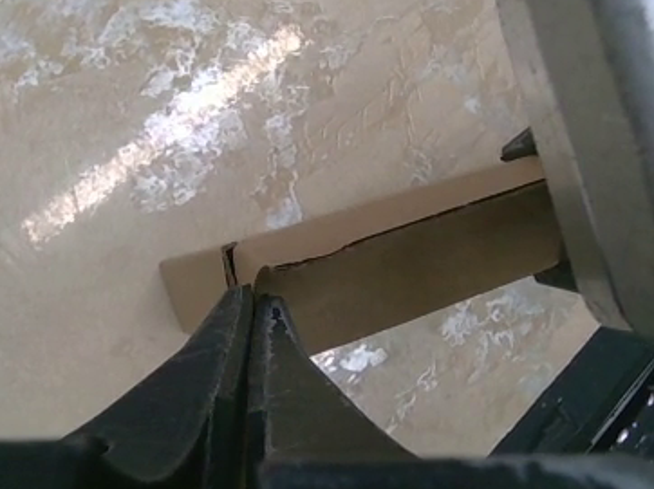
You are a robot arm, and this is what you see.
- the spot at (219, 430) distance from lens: 81 mm
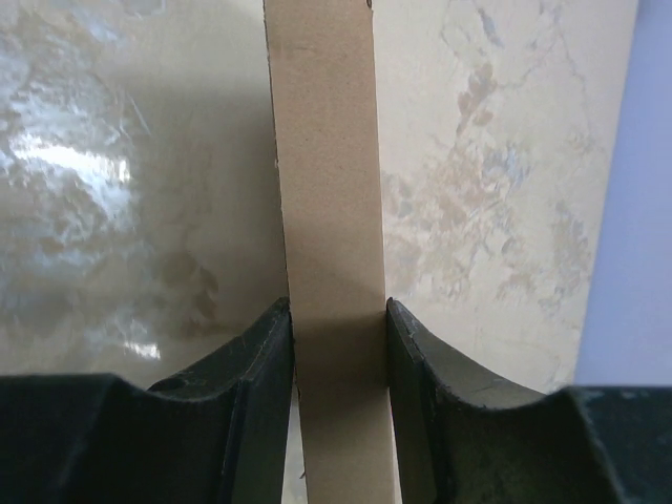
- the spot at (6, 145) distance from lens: 162 mm
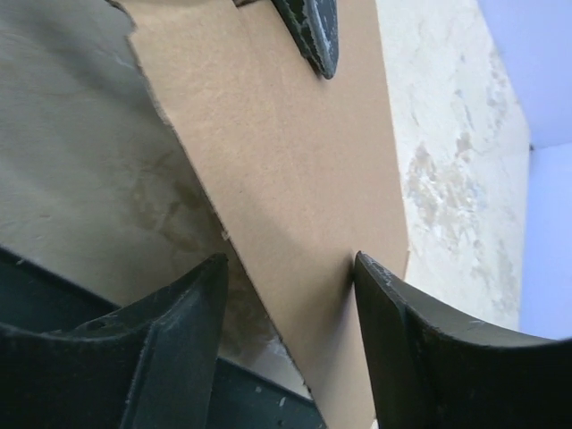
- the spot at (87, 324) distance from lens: 75 mm
